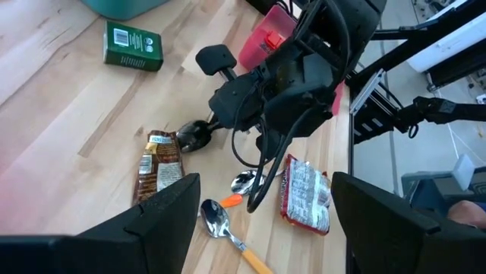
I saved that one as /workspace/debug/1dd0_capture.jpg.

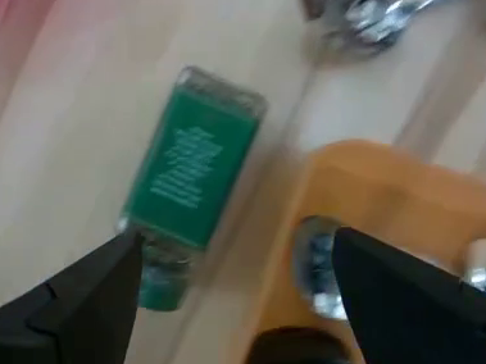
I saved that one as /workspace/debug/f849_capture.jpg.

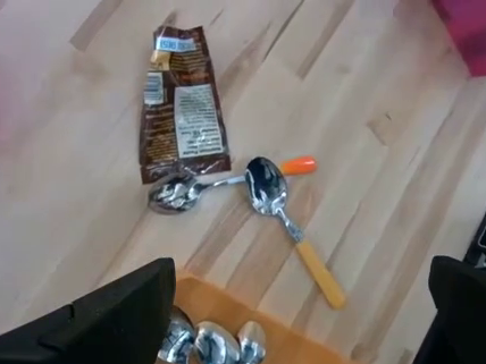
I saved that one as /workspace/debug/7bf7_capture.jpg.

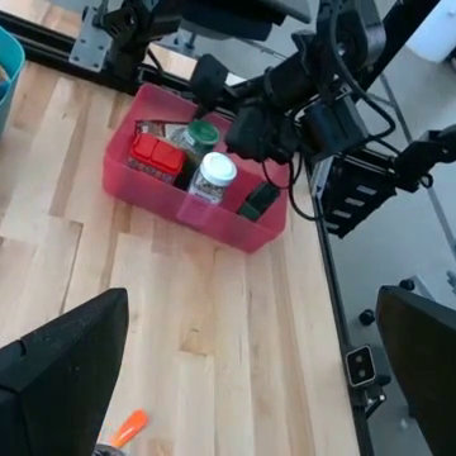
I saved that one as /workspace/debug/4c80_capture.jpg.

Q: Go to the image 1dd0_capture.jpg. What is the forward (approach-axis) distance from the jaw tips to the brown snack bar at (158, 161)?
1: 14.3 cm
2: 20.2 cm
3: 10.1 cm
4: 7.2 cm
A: 2
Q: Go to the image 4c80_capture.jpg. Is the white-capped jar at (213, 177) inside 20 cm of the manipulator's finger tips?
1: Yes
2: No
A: 2
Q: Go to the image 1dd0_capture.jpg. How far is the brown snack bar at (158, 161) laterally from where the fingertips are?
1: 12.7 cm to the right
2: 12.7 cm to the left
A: 2
